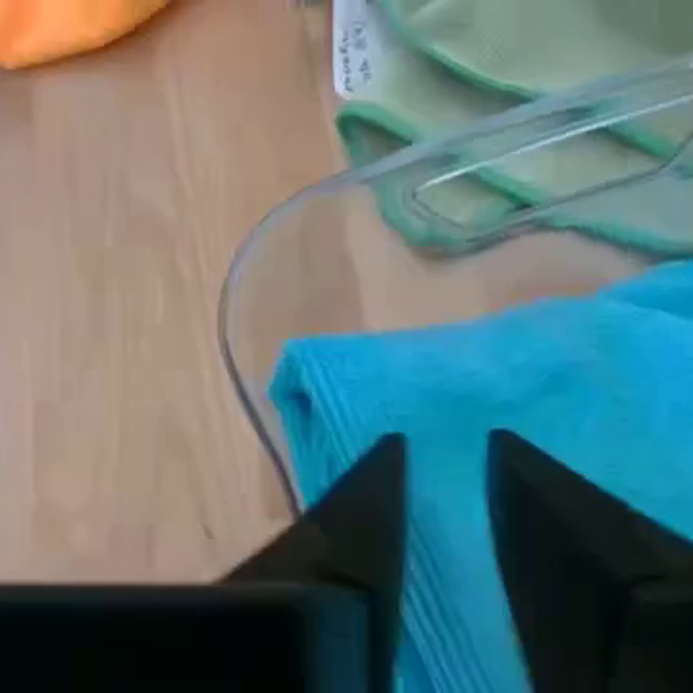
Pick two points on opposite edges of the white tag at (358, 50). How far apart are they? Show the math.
Real size ≈ 2.4 cm
Opposite edges: (333, 50), (391, 50)
Size in the image = 391 - 333 = 58 px
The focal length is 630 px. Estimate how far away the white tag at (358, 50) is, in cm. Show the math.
Depth = focal length * real size / size in the image = 630 * 2.4 / 58 = 26.1 cm
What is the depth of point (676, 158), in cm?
22.8
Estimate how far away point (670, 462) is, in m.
0.16
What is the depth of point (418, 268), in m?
0.24
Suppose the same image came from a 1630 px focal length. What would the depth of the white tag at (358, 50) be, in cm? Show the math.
Depth = focal length * real size / size in the image = 1630 * 2.4 / 58 = 67.4 cm
